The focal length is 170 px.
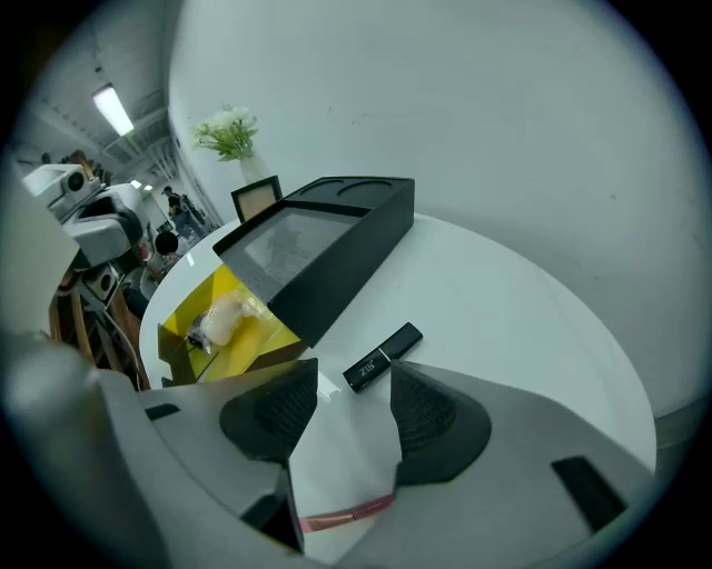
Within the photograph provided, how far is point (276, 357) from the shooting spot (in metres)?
0.132

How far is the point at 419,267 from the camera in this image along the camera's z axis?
21.3 centimetres

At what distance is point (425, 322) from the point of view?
16.2cm

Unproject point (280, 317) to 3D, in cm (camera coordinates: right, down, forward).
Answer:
(-5.7, 2.8, 11.8)

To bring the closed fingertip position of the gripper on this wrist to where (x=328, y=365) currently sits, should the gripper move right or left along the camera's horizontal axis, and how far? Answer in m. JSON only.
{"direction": "left", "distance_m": 0.020}

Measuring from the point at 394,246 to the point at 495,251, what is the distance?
0.156 m

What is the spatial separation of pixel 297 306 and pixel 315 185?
271 mm

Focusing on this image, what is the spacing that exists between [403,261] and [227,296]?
0.778ft

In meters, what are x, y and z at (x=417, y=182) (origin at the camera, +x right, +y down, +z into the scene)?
(0.114, -0.181, 0.275)

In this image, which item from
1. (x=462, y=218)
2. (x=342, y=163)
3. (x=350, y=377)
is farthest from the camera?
(x=342, y=163)

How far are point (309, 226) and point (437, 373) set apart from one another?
209 mm

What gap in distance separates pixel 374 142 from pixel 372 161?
3.9 centimetres

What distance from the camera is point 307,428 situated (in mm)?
113

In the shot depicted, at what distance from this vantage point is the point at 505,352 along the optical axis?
0.121 metres

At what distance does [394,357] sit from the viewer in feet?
0.432

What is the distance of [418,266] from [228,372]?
0.270 m

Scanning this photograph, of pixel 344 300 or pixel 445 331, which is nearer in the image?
pixel 445 331

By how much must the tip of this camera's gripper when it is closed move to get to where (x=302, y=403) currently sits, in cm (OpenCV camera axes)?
(-2.2, 1.4, -3.1)

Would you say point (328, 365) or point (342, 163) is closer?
point (328, 365)

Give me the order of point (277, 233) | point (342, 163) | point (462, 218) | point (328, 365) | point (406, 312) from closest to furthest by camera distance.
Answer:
1. point (328, 365)
2. point (406, 312)
3. point (277, 233)
4. point (462, 218)
5. point (342, 163)

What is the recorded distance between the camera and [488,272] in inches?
7.27

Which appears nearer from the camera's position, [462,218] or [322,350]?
[322,350]

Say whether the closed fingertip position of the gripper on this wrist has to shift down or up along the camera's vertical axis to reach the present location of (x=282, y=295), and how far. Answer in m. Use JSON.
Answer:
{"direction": "up", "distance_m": 0.042}

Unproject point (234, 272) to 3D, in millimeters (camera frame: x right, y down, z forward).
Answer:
(-146, -9, 174)

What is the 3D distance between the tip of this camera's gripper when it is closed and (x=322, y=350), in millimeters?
65

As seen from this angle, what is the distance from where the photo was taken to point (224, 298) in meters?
0.177

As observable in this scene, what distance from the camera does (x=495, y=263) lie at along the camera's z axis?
0.628 ft
